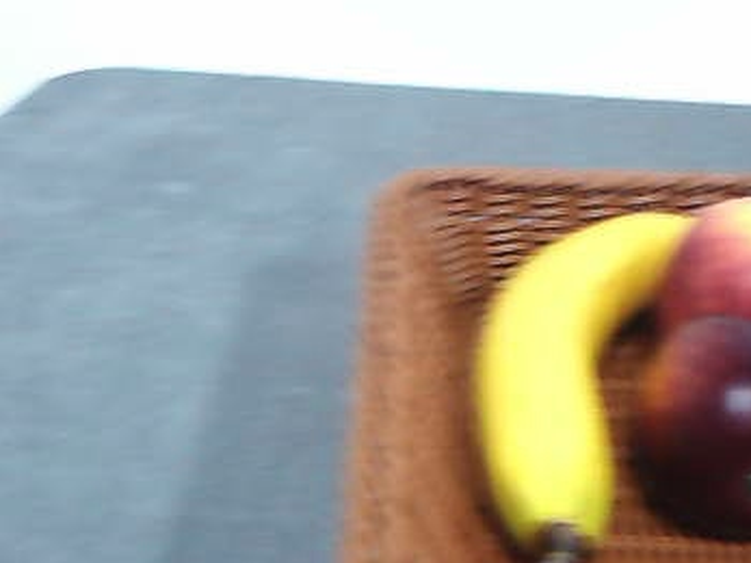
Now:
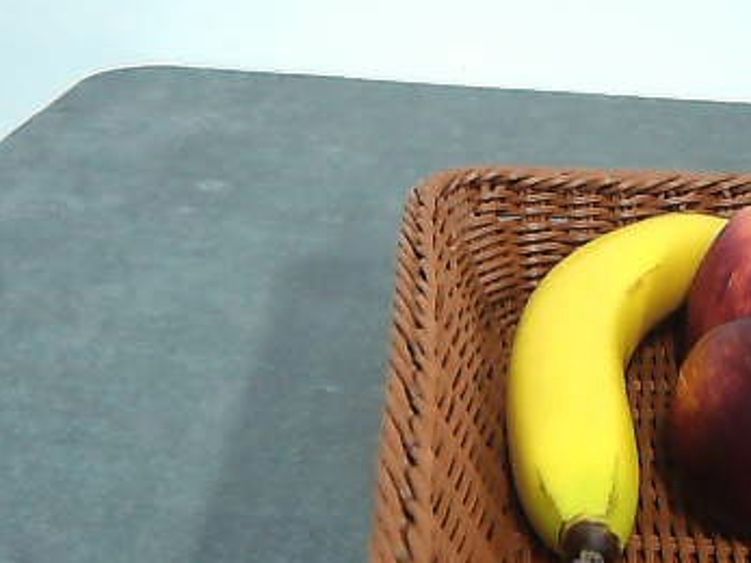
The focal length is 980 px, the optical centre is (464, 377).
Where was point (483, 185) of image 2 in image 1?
[449, 186]
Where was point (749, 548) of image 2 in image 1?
[727, 547]
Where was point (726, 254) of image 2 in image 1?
[692, 253]
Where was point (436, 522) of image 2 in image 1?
[409, 525]
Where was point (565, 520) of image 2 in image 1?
[538, 521]
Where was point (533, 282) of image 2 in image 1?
[502, 282]
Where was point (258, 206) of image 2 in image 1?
[226, 208]
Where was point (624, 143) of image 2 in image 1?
[593, 143]
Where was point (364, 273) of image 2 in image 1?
[335, 275]
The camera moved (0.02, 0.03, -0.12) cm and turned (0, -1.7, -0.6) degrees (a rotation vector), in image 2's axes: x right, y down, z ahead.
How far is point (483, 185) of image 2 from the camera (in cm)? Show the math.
Same point in image 1: (449, 186)
Lens distortion: small
Without the rotation = (449, 186) rotated by (0, 1.7, 0.6) degrees = (480, 186)
Parallax in x = 480 - 483 = -3 px, too small to triangulate
Depth ≈ 38.8 cm
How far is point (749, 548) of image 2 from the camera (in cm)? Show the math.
Same point in image 1: (727, 547)
Lens distortion: small
Without the rotation = (727, 547) rotated by (0, 1.7, 0.6) degrees = (757, 551)
Parallax in x = 757 - 749 = 8 px, too small to triangulate
Depth ≈ 29.0 cm
